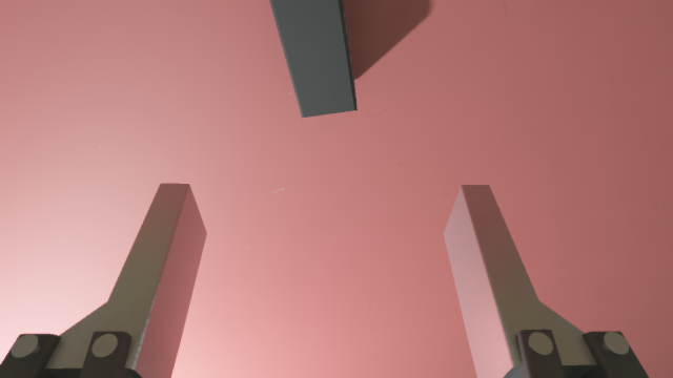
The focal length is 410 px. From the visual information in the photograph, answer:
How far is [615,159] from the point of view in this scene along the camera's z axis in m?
0.243

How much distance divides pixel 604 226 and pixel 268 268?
0.248 metres

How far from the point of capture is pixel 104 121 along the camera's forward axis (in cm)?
21.1

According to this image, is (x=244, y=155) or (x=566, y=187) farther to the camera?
(x=566, y=187)

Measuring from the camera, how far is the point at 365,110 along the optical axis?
0.210m

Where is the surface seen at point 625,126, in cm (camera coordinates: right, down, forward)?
(15.6, -3.4, 22.4)

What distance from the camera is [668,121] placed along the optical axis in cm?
22.2

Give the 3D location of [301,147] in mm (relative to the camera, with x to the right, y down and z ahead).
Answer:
(-19, -23, 228)

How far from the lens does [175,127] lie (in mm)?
215

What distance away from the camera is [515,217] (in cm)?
28.4

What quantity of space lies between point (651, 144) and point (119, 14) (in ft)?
0.913

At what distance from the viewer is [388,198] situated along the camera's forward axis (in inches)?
10.41

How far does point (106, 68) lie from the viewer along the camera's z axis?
188 mm

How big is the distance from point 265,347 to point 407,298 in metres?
0.177

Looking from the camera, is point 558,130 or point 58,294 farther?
point 58,294

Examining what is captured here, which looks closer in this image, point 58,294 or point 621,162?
point 621,162

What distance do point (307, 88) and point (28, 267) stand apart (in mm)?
281
